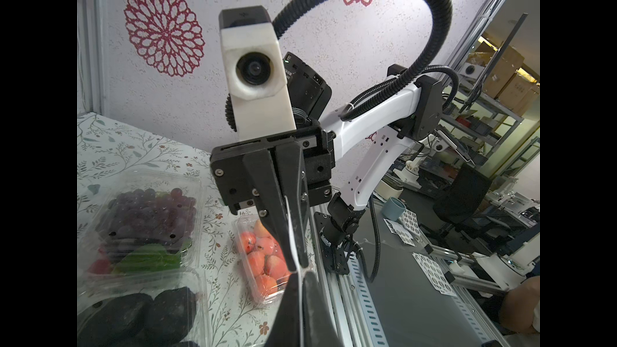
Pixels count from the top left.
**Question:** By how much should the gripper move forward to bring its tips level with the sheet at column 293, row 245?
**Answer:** 0.8in

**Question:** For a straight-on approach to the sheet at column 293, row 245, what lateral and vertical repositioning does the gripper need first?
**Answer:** left: 0.3in; up: 0.0in

